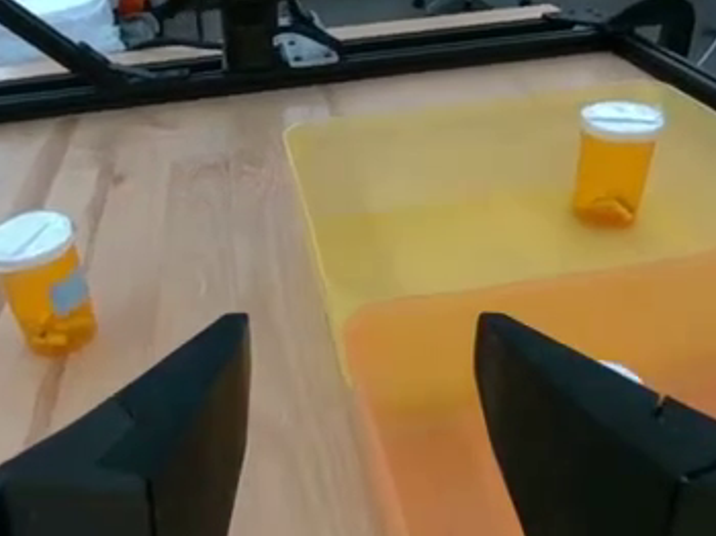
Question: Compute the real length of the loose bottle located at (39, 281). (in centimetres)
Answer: 7.7cm.

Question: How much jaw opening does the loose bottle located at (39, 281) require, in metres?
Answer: 0.043m.

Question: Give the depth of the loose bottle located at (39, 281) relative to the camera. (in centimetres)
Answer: 32.7cm.

